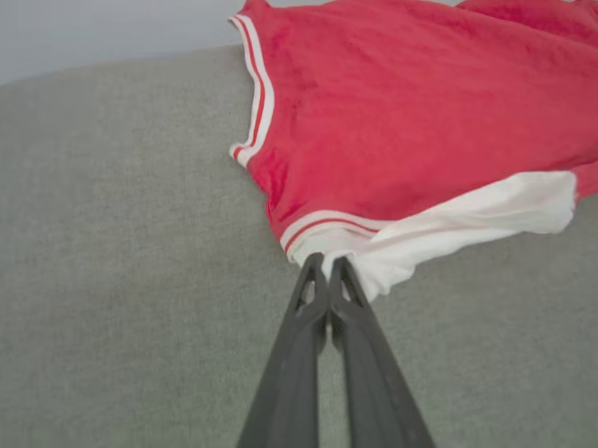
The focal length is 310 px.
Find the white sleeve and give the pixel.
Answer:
[479,212]

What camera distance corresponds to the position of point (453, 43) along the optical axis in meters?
0.269

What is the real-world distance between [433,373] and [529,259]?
0.109m

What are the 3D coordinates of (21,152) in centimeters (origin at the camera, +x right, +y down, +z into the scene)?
(-21.9, -5.6, 25.1)

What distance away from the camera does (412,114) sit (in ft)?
0.784

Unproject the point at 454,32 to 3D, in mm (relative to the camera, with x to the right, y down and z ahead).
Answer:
(148, -184, 272)

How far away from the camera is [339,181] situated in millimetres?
208

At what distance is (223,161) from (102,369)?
15.4 centimetres

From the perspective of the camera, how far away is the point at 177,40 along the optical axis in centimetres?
37.2

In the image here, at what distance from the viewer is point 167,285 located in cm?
20.3

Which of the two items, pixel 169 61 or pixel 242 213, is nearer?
pixel 242 213

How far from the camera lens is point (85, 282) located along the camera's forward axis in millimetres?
206

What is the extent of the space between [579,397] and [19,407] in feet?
1.118

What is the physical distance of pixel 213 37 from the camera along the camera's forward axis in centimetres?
37.3

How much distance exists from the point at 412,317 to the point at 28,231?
268 mm

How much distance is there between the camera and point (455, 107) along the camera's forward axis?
243mm

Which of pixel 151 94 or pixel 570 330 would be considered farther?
pixel 151 94

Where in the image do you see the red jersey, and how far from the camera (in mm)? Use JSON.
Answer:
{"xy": [430, 111], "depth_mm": 241}
